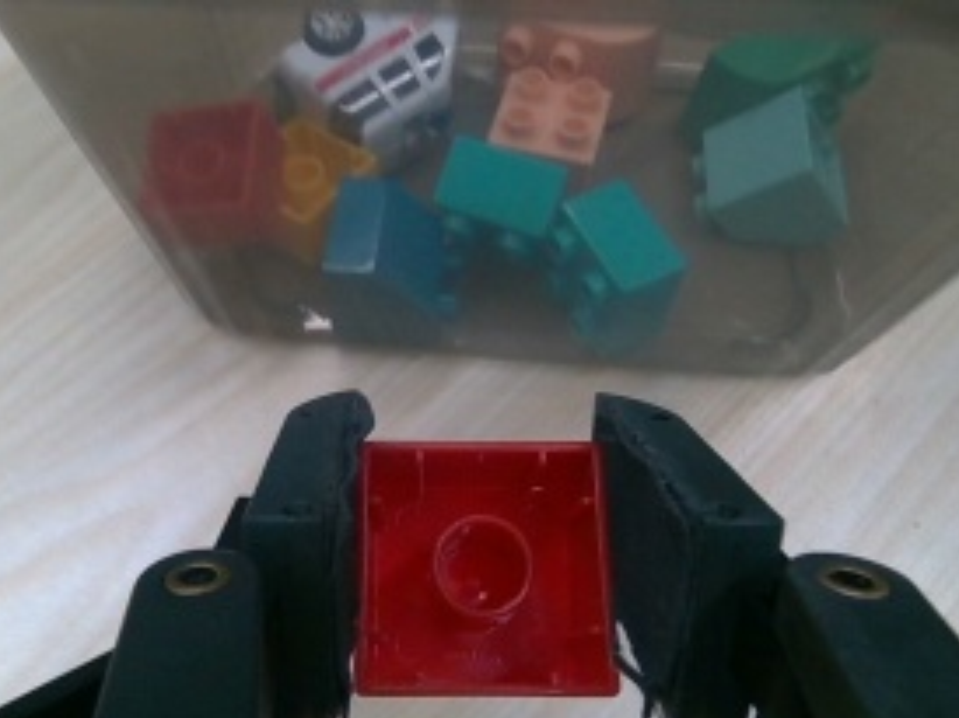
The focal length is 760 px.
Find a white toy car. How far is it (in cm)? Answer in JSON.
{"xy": [369, 64], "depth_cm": 12.1}
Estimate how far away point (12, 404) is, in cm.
21.7
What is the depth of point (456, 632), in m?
0.09
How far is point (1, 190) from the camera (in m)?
0.25
